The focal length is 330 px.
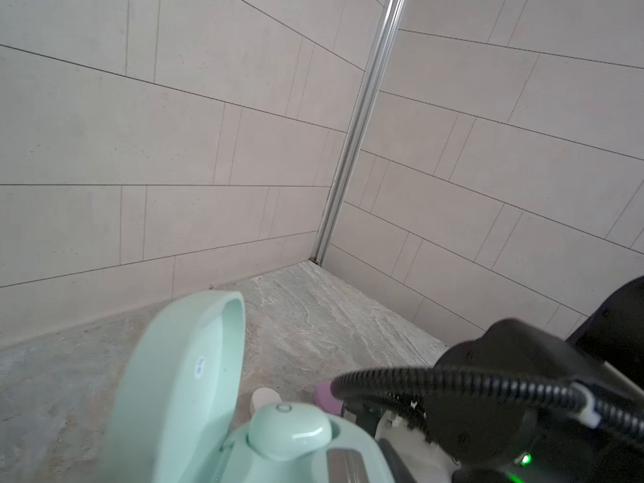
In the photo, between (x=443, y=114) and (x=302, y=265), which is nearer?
(x=443, y=114)

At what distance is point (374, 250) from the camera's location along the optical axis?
90.4cm

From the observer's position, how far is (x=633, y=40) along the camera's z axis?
1.941 feet

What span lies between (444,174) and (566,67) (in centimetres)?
26.1

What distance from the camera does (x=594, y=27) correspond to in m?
0.616

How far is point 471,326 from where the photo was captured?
0.785 meters

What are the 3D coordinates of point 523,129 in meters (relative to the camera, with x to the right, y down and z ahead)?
(0.396, -0.203, 0.686)

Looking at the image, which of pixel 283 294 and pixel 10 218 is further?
pixel 283 294

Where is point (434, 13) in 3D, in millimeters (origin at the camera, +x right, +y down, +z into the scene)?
(239, -457, 752)

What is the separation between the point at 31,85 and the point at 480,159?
0.759 m

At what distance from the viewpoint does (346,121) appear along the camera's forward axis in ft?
2.785

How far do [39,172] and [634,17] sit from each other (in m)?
0.910

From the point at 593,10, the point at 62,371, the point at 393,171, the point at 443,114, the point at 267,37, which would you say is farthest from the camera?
the point at 393,171

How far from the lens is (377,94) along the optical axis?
0.845 m

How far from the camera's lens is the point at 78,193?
1.385ft

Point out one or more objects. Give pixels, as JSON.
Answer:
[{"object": "mint green charging case", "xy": [203, 414]}]

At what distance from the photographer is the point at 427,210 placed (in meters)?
0.810

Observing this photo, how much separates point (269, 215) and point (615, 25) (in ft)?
2.272
